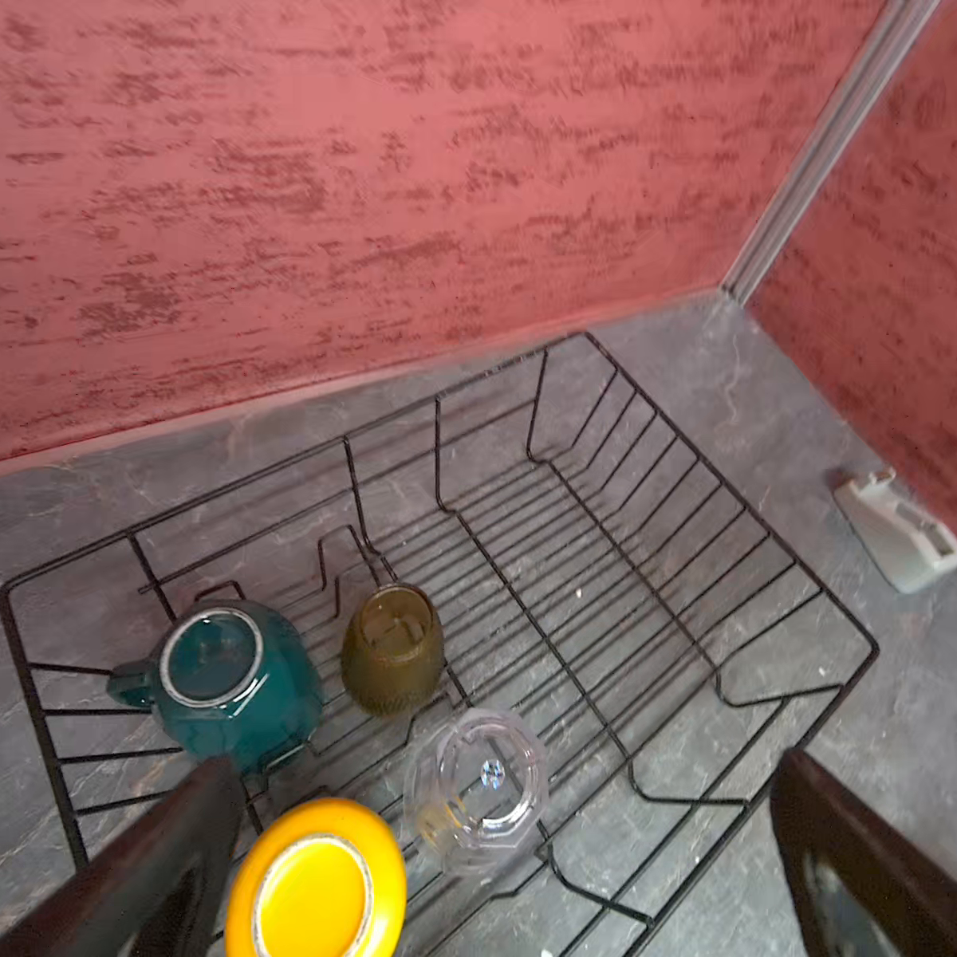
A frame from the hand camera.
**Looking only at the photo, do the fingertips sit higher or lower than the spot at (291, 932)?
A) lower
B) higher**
B

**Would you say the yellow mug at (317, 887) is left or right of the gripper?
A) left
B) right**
A

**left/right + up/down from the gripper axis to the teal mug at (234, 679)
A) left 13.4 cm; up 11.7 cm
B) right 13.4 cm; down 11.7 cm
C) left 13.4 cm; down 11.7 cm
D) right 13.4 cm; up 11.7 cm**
C

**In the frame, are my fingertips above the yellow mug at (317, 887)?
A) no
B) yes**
B

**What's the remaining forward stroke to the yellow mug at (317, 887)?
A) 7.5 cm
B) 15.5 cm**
A

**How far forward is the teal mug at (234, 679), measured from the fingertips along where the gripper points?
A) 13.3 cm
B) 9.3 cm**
A

